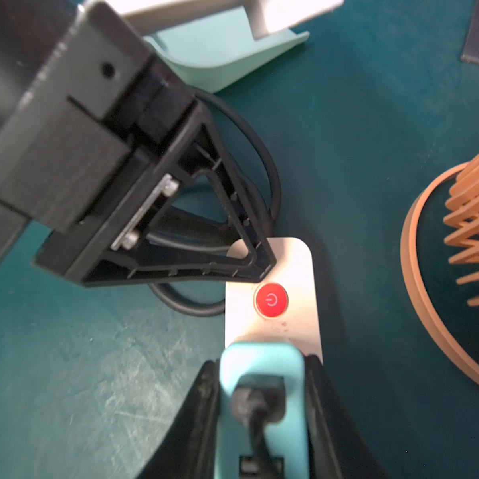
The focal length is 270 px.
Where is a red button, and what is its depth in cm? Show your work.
Location: (271, 299)
Endpoints: (254, 300), (288, 300)
Apparent size = 288 - 254 = 34 px
True size ≈ 1.7 cm
Depth = focal length × true size / apparent size = 270 × 1.7 / 34 = 13.5 cm
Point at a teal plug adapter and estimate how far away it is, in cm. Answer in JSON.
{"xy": [261, 354], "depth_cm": 8.3}
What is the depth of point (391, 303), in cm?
16.2
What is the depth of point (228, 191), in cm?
11.5
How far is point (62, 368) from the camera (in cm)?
16.1
